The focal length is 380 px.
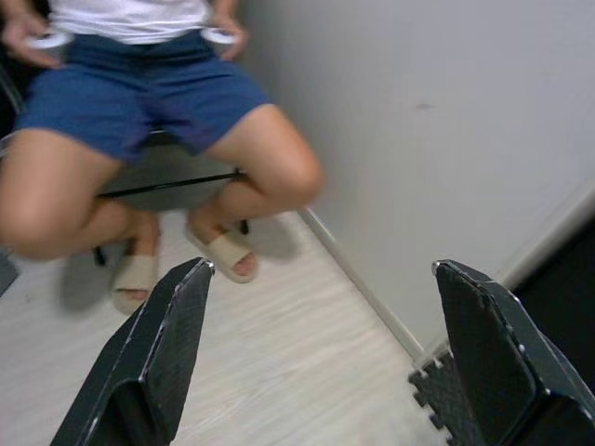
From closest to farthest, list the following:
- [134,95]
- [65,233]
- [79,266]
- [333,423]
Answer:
[65,233]
[134,95]
[333,423]
[79,266]

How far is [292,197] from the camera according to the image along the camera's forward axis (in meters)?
0.77

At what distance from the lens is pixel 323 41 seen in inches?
33.58

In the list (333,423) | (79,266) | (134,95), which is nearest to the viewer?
(134,95)

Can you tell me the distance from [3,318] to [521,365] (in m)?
1.10

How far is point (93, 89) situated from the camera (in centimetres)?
67.7

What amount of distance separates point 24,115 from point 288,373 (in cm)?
73.2

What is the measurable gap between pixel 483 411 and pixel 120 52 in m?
0.81

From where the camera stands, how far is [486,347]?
0.08 m

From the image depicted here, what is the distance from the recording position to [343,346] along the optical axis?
963 millimetres

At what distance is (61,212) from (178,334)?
2.087ft

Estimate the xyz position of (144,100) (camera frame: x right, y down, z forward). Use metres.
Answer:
(-0.309, -0.233, 0.740)

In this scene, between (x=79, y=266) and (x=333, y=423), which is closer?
(x=333, y=423)

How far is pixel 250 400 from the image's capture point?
0.83 meters

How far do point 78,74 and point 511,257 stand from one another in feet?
2.70

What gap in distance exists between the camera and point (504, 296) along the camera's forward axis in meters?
0.09

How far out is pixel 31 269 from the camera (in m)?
0.94

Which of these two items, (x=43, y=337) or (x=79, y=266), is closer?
(x=43, y=337)

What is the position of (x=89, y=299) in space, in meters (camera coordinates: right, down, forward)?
(-0.522, 0.194, 0.926)

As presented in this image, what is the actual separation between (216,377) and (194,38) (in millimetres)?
727

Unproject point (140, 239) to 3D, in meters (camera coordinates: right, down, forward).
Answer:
(-0.397, 0.046, 0.931)

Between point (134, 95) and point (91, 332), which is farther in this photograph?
point (91, 332)

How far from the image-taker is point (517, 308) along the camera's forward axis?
8.1cm
